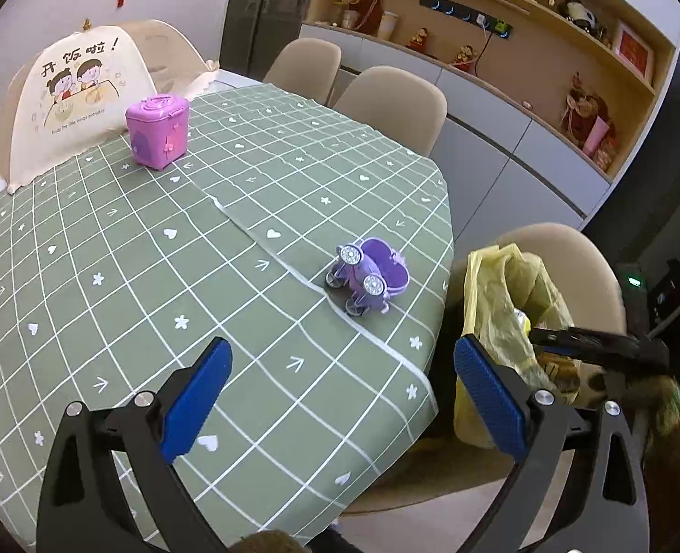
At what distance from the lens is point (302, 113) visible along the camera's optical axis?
0.549m

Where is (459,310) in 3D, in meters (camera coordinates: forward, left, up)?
(0.326, -0.147, -0.043)

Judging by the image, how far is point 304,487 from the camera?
16.7 cm

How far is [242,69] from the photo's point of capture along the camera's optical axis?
4.849ft

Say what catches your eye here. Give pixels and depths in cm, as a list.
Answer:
- pink box (158, 130): 27.7 cm
- purple toy carriage (370, 281): 24.1 cm
- green tablecloth (160, 269): 24.1 cm

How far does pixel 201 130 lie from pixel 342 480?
21.42 inches

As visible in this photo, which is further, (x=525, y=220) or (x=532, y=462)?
(x=525, y=220)

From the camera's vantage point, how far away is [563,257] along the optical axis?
360mm

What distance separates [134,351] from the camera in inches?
7.37

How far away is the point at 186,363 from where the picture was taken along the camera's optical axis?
0.652 feet

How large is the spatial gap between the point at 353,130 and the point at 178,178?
1.229 feet

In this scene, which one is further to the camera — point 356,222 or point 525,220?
point 525,220

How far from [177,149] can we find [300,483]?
0.429 meters

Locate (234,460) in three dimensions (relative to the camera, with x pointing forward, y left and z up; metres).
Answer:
(0.165, 0.077, -0.135)

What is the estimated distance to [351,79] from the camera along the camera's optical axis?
1.130m

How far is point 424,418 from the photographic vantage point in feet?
0.843

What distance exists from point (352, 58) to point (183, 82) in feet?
3.006
